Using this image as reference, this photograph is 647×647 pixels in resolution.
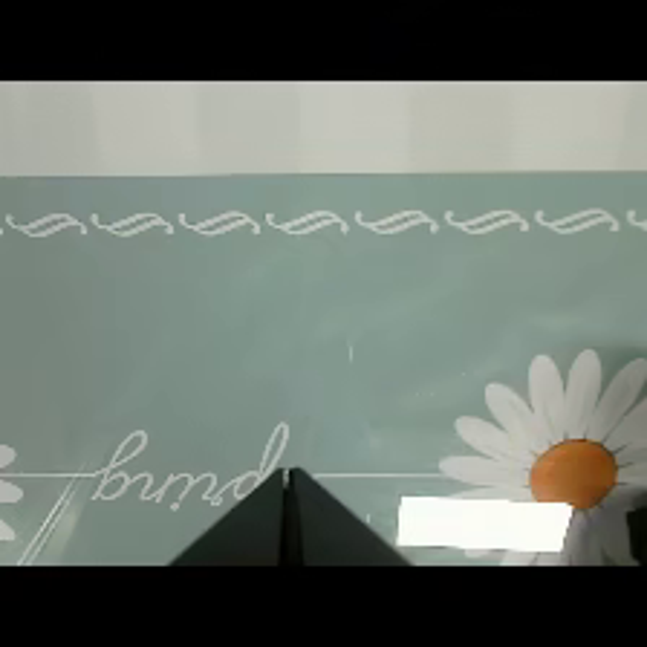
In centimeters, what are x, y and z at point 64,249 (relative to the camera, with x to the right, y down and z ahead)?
(-9.4, -4.8, 28.8)

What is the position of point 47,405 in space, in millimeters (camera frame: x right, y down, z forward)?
(-112, 22, 317)

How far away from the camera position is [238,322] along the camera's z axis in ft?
0.980

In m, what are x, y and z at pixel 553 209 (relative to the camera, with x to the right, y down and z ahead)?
(0.113, -0.063, 0.276)

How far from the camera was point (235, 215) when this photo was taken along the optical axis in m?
0.281

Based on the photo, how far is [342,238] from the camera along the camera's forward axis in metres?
0.283

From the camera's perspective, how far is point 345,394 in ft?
1.020

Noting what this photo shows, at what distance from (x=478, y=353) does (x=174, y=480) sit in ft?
0.523

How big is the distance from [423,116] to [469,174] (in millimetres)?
30

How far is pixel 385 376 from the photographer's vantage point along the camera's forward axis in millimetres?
307

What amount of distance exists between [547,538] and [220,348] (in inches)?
7.58

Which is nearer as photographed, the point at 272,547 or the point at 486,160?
the point at 272,547

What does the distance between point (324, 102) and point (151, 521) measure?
21.8cm

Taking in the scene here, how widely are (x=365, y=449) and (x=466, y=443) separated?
0.159 feet

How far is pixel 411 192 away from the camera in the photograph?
0.275 metres

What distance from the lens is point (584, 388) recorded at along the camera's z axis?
306 mm

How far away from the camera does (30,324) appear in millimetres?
302

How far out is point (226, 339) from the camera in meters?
0.302

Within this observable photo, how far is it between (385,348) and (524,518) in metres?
0.118

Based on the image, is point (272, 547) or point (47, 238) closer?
point (272, 547)

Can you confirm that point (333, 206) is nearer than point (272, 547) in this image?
No
